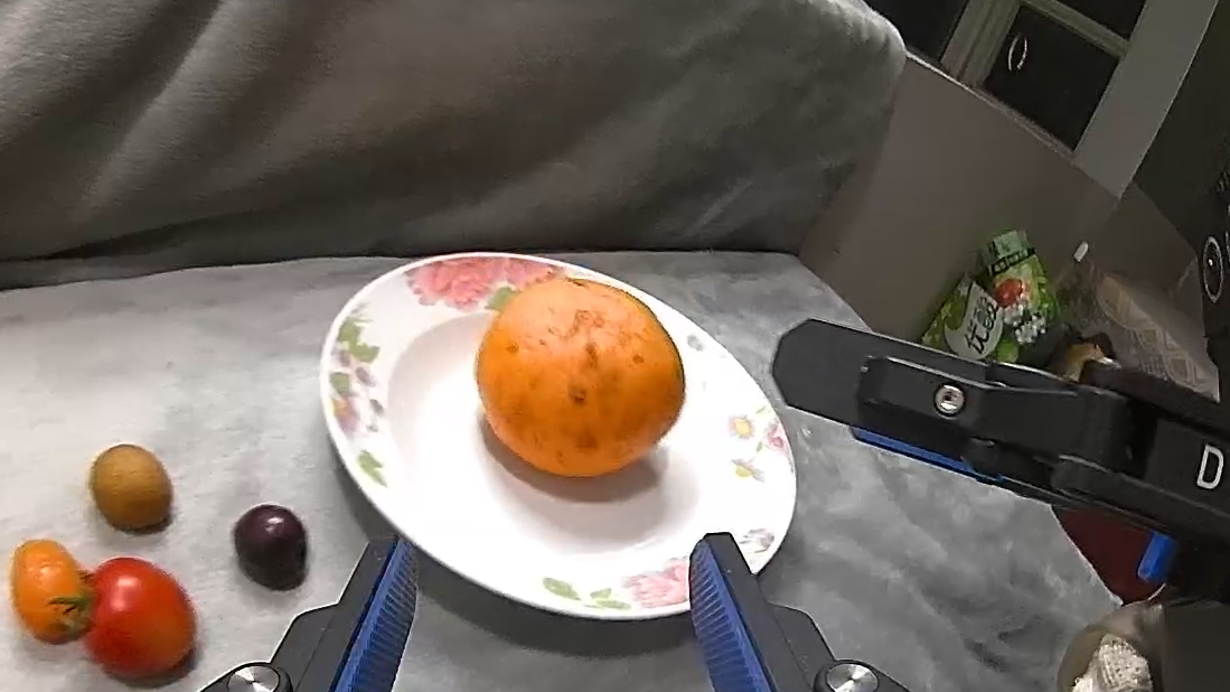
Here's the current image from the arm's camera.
Moving the small orange at (x=53, y=600) and the large bumpy orange at (x=581, y=373) only sideways so that one eclipses the other as seen from the camera, which gets eclipsed, the large bumpy orange at (x=581, y=373) or the small orange at (x=53, y=600)?
=> the large bumpy orange
Which of the small orange at (x=53, y=600) or the large bumpy orange at (x=581, y=373) does not have the other one to its left, from the camera's view?
=> the small orange
If the image were rotated 180 degrees in its own plane, which side of the large bumpy orange at (x=581, y=373) would the cherry tomato at (x=140, y=632) be on, left or right?
=> right
With pixel x increasing to the right, is the image centre's x minus the small orange at (x=53, y=600)'s x-coordinate negative or positive?
=> positive
Turning the camera which way, left or right, would succeed in moving the cherry tomato at (x=140, y=632) toward the centre of the frame?
=> left
Scrolling through this picture from its lower end, which of the large bumpy orange at (x=581, y=373) or the cherry tomato at (x=140, y=632) do you come across first?
=> the cherry tomato
